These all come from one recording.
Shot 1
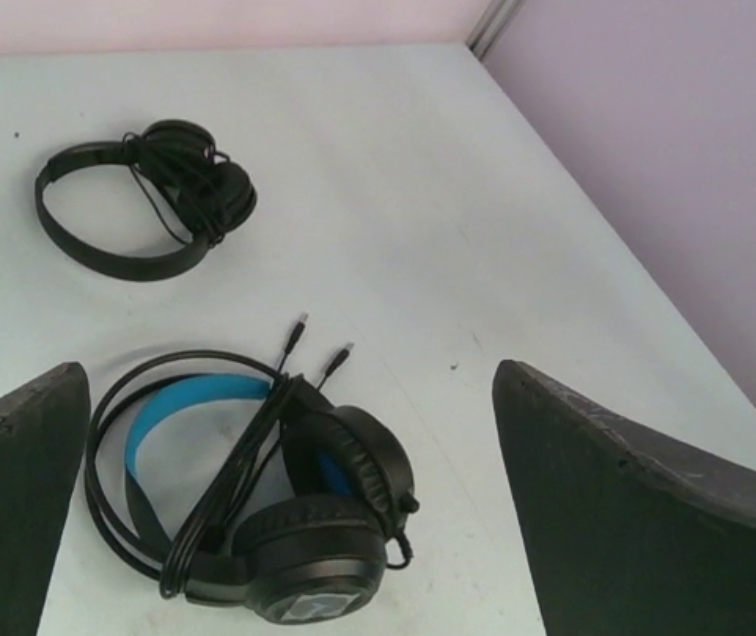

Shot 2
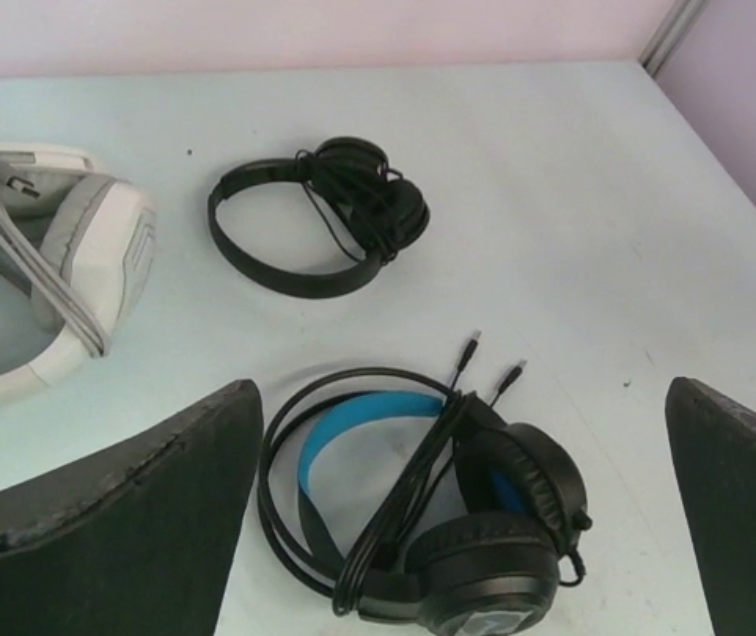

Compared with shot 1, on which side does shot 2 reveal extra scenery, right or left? Left.
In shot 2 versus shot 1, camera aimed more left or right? Left.
